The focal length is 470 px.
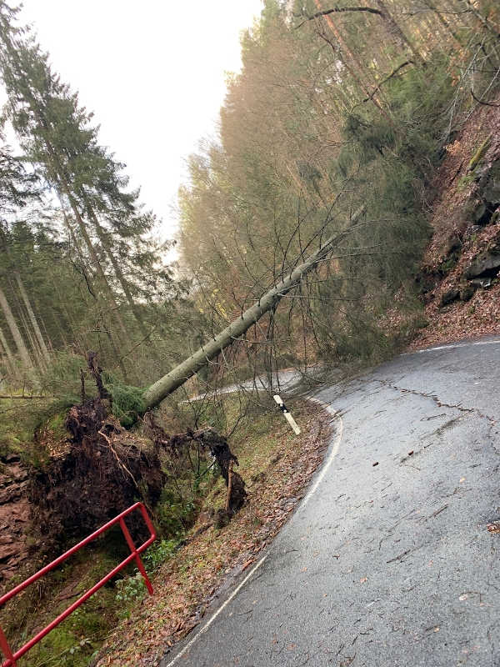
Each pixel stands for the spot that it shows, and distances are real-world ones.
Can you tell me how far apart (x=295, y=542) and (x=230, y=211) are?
21.1 m

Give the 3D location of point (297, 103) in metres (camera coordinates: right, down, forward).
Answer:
(2.33, -11.37, 23.25)

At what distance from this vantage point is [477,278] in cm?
1323

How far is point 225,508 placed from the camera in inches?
327

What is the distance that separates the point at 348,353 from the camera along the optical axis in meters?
15.5

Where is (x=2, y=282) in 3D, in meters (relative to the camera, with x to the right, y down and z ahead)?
(-11.01, -2.28, 20.92)

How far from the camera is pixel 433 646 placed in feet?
9.62

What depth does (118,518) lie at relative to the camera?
6.16m

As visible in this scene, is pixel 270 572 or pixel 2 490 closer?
pixel 270 572

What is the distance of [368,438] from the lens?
27.3ft

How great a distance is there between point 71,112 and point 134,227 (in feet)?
15.8

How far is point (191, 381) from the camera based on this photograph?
14.9 m

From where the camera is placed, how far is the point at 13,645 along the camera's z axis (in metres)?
6.54

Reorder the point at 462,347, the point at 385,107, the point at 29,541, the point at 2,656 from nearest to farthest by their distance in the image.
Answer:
the point at 2,656 → the point at 29,541 → the point at 462,347 → the point at 385,107

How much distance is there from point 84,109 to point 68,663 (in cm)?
1906

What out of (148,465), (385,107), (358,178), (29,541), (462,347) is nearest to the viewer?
(29,541)

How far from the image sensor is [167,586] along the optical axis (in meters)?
6.75

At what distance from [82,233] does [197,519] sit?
11.7 meters

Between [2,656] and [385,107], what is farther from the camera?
[385,107]

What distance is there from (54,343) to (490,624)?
78.4 ft

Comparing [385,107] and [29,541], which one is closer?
[29,541]

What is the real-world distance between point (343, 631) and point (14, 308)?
81.5ft

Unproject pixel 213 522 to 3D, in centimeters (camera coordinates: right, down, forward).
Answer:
(-65, 339, 844)
